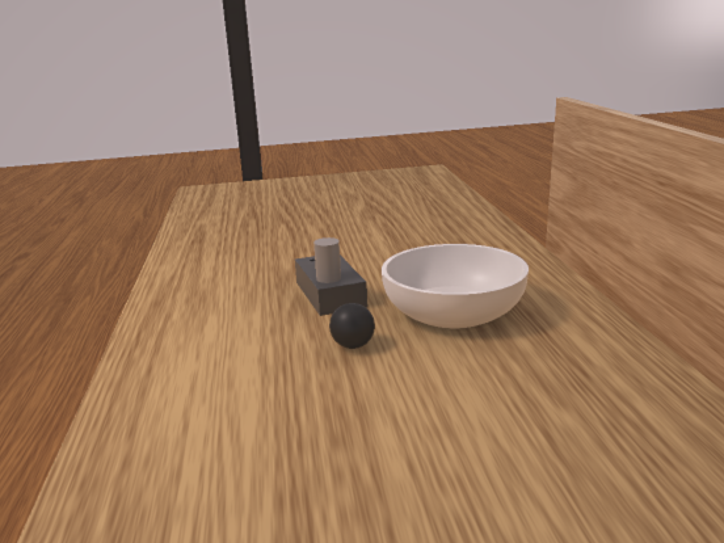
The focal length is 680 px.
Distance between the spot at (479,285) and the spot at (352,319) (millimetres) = 187
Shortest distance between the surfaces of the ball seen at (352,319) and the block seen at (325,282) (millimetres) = 59
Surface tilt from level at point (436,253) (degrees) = 84
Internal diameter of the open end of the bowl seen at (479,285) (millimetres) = 135
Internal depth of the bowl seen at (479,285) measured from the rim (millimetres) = 41
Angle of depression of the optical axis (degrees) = 21
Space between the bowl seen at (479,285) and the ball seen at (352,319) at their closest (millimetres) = 34
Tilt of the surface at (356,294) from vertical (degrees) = 0
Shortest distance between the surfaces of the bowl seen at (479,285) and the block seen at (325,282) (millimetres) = 19
